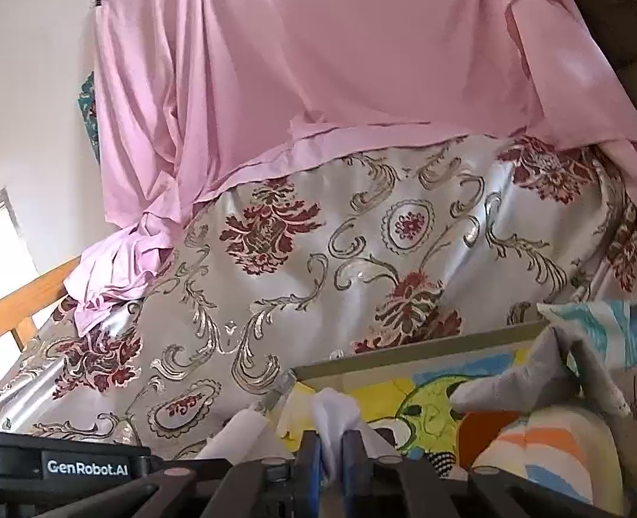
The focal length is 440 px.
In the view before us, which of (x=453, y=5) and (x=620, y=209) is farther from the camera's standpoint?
(x=453, y=5)

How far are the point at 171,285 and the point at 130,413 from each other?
20.8 centimetres

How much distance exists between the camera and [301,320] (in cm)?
45.3

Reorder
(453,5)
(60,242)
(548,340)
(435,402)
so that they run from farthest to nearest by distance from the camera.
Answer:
1. (60,242)
2. (453,5)
3. (435,402)
4. (548,340)

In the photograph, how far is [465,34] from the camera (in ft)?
2.49

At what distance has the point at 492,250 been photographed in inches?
16.38

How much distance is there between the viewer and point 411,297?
41.1 centimetres

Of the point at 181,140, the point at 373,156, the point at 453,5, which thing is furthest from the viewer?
the point at 181,140

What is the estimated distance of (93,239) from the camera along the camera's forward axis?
122.9cm

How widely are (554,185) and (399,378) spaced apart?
28.4 centimetres

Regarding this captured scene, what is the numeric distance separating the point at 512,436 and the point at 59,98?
4.751ft

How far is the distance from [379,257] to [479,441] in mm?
281

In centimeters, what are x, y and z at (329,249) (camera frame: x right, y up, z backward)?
(1.3, 1.1, -51.0)

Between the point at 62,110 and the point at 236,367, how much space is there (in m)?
1.16

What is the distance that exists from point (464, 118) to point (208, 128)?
1.748 ft

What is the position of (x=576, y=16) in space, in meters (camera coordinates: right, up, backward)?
(0.347, 0.357, -0.472)

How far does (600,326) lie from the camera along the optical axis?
25.9cm

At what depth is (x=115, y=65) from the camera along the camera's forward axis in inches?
39.38

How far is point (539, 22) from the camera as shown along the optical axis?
49.2 cm

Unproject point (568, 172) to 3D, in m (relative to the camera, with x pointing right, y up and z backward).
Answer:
(0.290, 0.113, -0.455)

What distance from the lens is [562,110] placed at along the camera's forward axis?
50.2 centimetres
